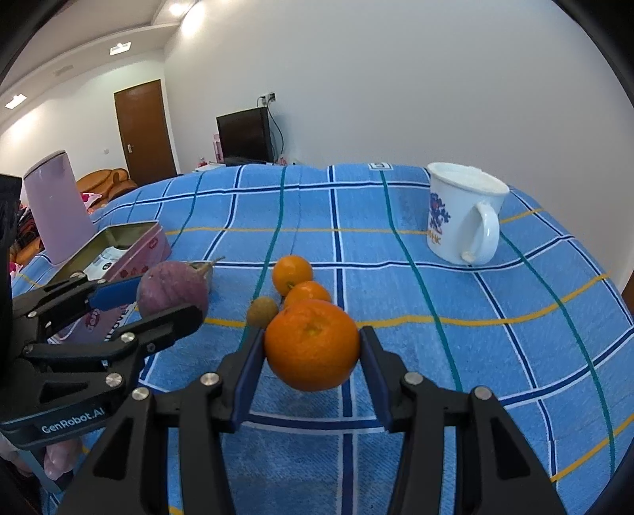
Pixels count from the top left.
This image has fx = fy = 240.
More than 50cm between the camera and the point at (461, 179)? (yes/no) no
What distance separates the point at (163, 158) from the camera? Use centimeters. 347.4cm
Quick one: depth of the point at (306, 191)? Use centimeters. 34.2cm
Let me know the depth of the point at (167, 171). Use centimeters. 364.7cm
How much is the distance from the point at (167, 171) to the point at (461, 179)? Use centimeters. 475.6cm
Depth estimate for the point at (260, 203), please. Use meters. 0.351m
